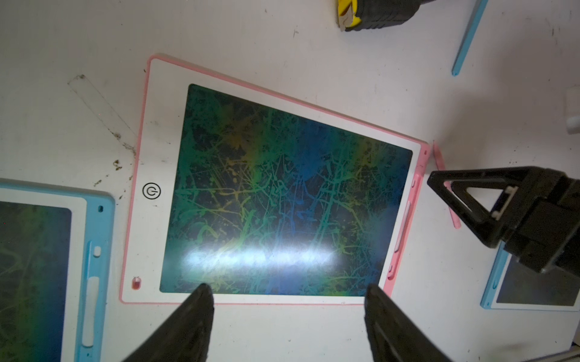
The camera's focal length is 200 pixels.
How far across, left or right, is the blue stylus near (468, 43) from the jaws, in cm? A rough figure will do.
right 21 centimetres
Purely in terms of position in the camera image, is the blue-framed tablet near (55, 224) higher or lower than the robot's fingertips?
higher
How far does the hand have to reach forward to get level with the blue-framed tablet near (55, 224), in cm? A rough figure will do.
6 centimetres
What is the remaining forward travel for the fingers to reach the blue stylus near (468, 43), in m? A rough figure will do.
0.21 metres
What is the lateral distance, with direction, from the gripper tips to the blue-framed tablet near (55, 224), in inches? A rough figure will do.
left 7 inches
